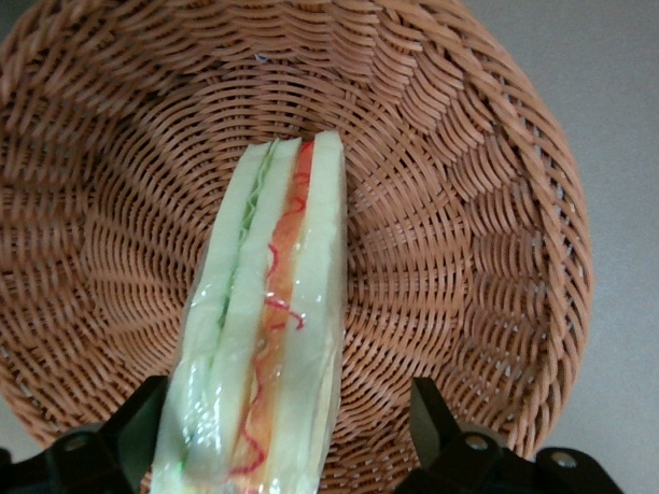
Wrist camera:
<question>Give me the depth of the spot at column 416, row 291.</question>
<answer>Close to 21.5 cm.</answer>
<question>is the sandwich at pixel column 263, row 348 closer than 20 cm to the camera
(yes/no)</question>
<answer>yes</answer>
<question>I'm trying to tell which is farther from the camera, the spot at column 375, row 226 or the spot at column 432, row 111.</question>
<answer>Looks like the spot at column 375, row 226.</answer>
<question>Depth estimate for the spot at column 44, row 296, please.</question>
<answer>Maybe 23.2 cm.</answer>
